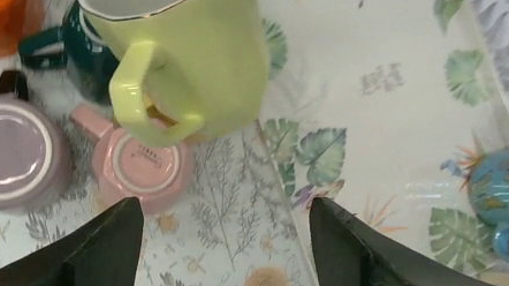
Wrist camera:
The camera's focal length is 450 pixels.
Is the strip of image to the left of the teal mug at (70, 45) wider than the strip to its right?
no
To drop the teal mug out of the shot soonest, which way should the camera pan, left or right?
right
